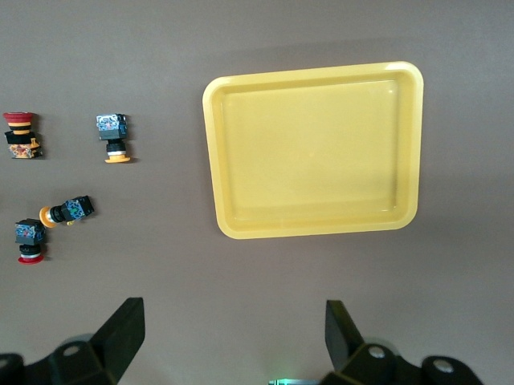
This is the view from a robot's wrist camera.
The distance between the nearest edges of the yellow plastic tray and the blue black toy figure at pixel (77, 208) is 0.219 m.
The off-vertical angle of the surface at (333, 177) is 90 degrees.
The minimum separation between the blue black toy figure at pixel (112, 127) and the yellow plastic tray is 0.134 m.
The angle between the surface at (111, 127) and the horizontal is 7 degrees.
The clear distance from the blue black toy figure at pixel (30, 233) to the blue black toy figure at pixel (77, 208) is 0.011 m.
